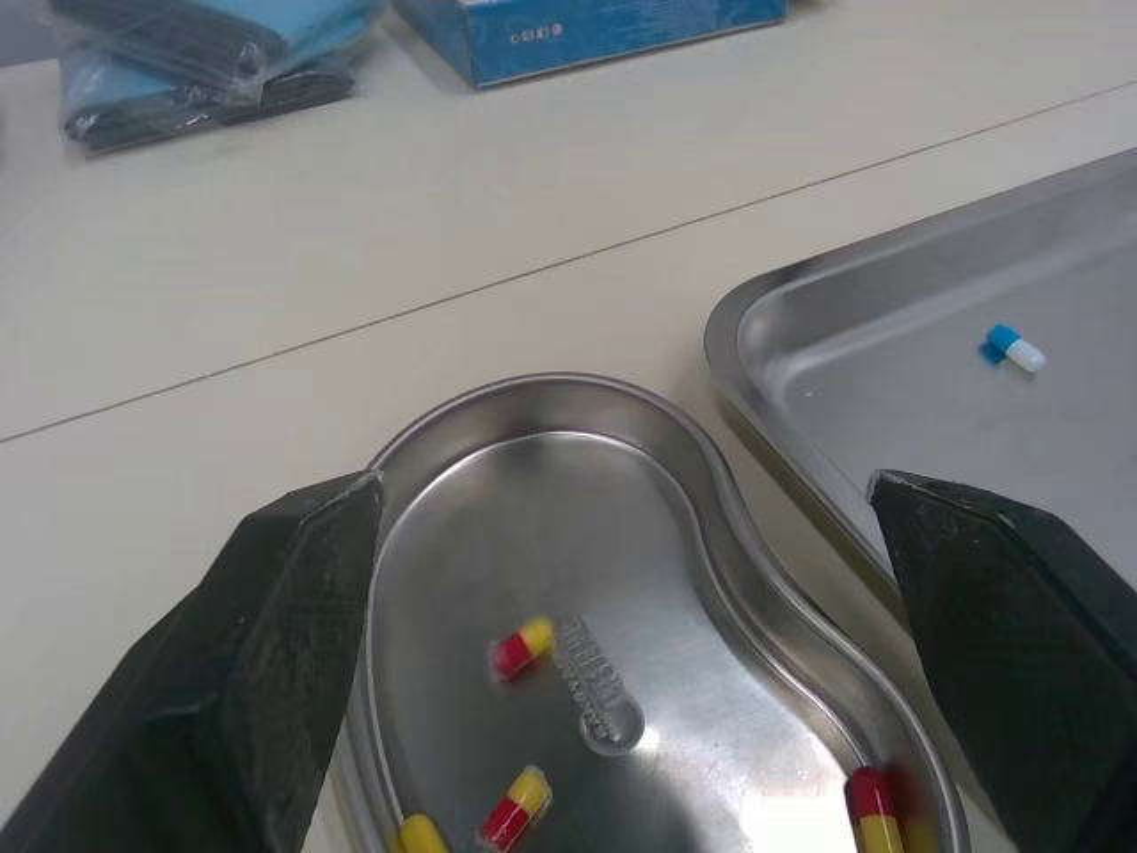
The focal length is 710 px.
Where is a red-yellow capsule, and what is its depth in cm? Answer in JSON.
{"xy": [526, 644], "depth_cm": 18.1}
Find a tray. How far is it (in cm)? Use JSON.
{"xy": [565, 498], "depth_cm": 20.8}
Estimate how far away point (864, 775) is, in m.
0.149
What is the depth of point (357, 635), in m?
0.089
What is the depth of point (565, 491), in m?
0.209
